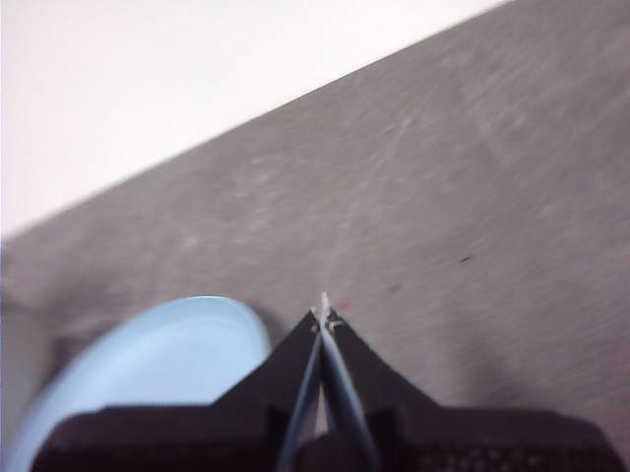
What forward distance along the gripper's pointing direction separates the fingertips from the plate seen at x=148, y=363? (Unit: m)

0.168 meters

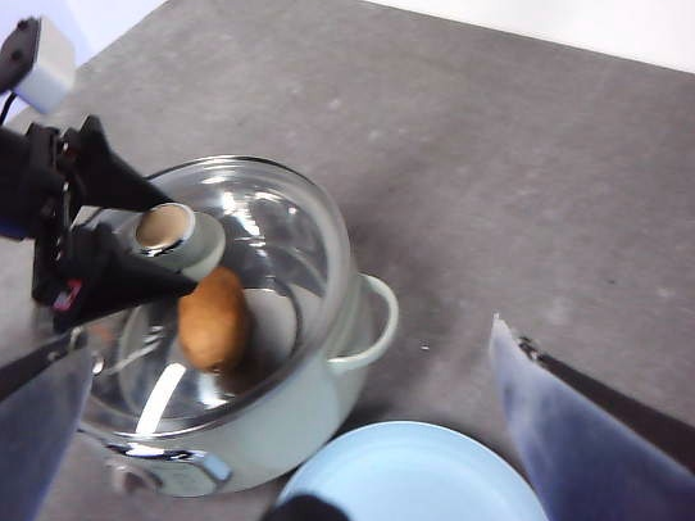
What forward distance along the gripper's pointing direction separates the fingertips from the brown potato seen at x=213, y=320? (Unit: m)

0.263 meters

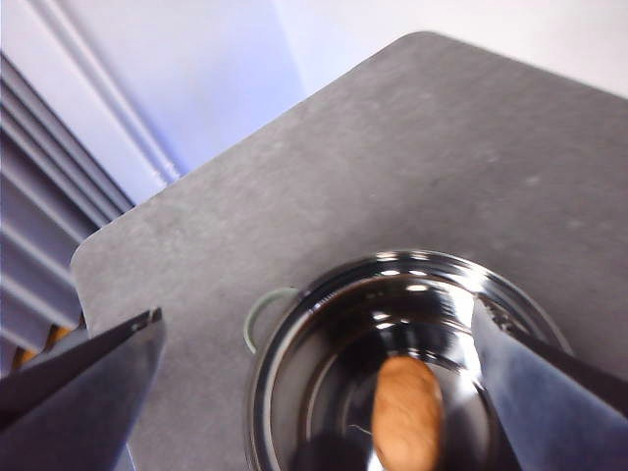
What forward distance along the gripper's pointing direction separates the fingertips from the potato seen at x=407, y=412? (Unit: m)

0.147 meters

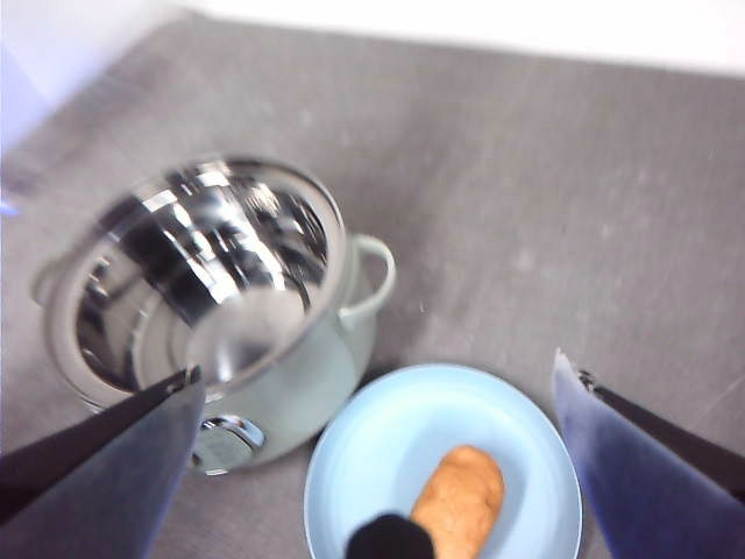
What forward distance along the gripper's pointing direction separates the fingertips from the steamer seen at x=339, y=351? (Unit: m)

0.231 meters

